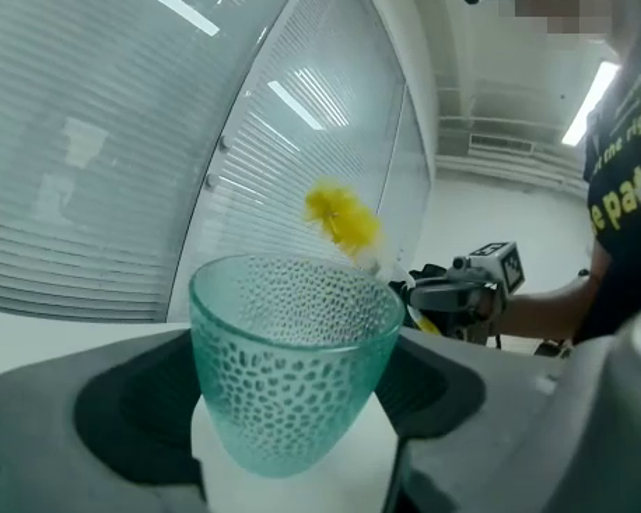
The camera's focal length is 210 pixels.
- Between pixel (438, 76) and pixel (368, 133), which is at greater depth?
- pixel (438, 76)
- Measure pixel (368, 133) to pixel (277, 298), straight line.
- ~1134 millimeters
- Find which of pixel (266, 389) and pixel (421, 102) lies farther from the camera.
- pixel (421, 102)
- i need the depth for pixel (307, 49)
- ~502 millimeters
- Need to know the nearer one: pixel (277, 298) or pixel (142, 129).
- pixel (277, 298)
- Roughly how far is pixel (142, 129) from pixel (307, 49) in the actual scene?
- ~594 millimeters
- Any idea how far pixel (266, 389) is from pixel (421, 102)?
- ~2478 millimeters
